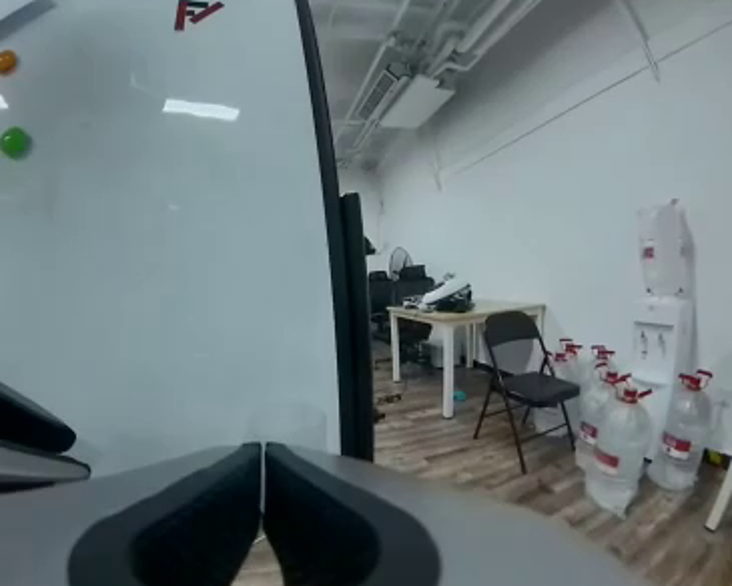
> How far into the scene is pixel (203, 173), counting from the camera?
10.3 inches
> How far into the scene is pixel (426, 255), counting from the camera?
172.5 inches
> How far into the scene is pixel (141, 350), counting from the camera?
9.0 inches
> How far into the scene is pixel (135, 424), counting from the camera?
8.8 inches
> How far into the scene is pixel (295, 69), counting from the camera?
12.5 inches
